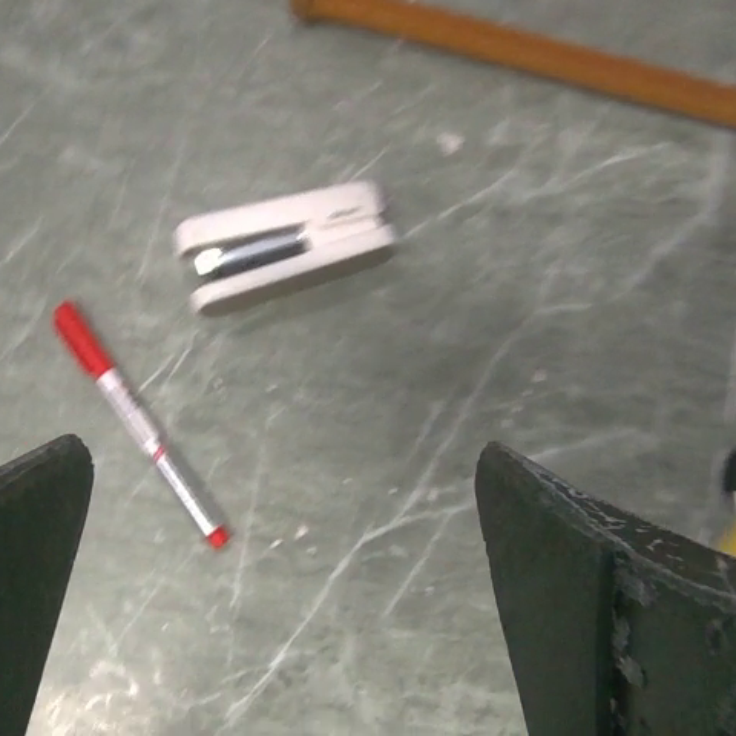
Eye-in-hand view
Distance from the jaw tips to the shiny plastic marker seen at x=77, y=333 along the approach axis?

5.5 in.

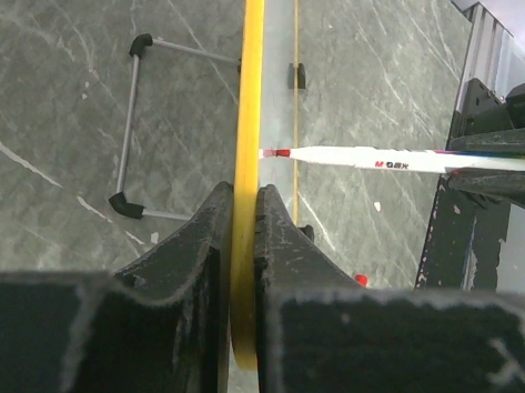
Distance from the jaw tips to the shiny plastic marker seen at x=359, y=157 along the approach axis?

1.8 in.

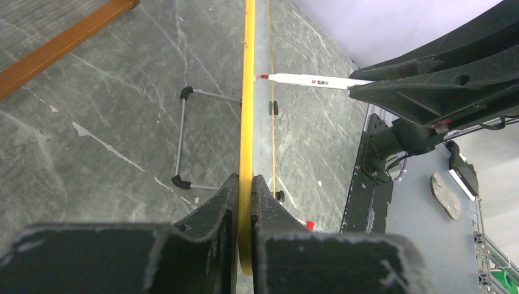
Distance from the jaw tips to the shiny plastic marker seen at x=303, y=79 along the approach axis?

4.3 in.

